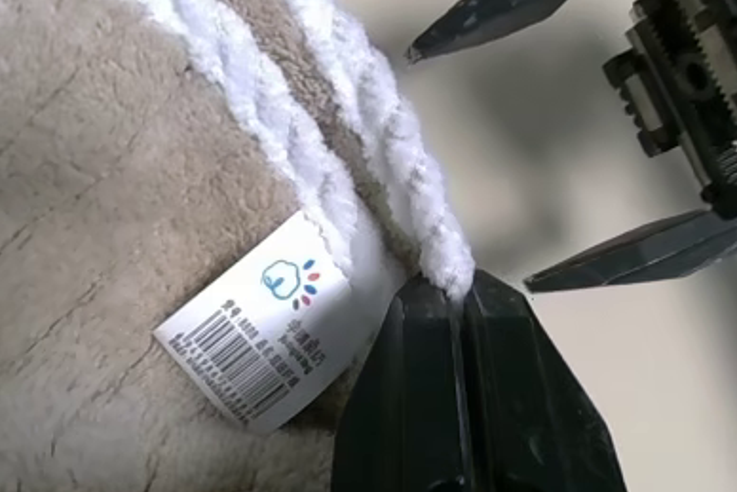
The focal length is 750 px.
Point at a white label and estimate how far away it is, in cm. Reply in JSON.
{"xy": [263, 344], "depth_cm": 12.6}
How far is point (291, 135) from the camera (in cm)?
12.5
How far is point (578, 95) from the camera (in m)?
0.35
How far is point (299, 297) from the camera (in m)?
0.13
